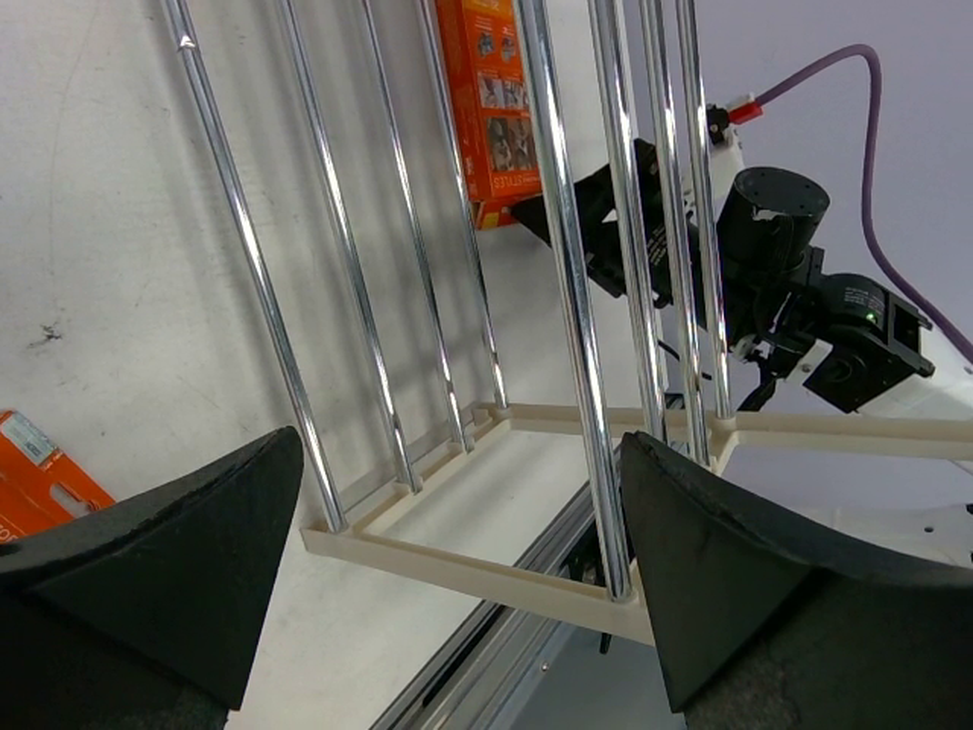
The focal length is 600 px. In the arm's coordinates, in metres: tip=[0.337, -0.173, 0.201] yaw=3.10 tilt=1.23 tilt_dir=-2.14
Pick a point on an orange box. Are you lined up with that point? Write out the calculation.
Orange box: at (478, 29)
Going straight down, the gripper lands at: (123, 424)
Gap right in the image ≈ 0.213 m
Gap up in the image ≈ 0.285 m
Image right, in the arm's axes = (cos(yaw), sin(yaw)) = (cos(3.10), sin(3.10)) = (-0.999, 0.042)
Image up, in the arm's axes = (-sin(yaw), cos(yaw)) = (-0.042, -0.999)
Move = gap right · image right + gap up · image up = 0.213 · (-0.999, 0.042) + 0.285 · (-0.042, -0.999) = (-0.225, -0.276) m
New position = tip + move = (0.337, -0.173) + (-0.225, -0.276) = (0.112, -0.449) m
Distance to move = √((-0.225)² + (-0.276)²) = 0.356 m
Lined up (within 0.02 m)? 0.356 ≥ 0.02, so no
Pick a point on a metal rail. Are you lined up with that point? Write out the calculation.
Metal rail: at (332, 517)
Going straight down, the gripper lands at: (123, 424)
Gap right in the image ≈ 0.098 m
Gap up in the image ≈ -0.050 m
Image right, in the arm's axes = (cos(yaw), sin(yaw)) = (cos(3.10), sin(3.10)) = (-0.999, 0.042)
Image up, in the arm's axes = (-sin(yaw), cos(yaw)) = (-0.042, -0.999)
Move = gap right · image right + gap up · image up = 0.098 · (-0.999, 0.042) + (-0.050) · (-0.042, -0.999) = (-0.096, 0.054) m
New position = tip + move = (0.337, -0.173) + (-0.096, 0.054) = (0.241, -0.119) m
Distance to move = √((-0.096)² + 0.054²) = 0.110 m
Lined up (within 0.02 m)? 0.110 ≥ 0.02, so no
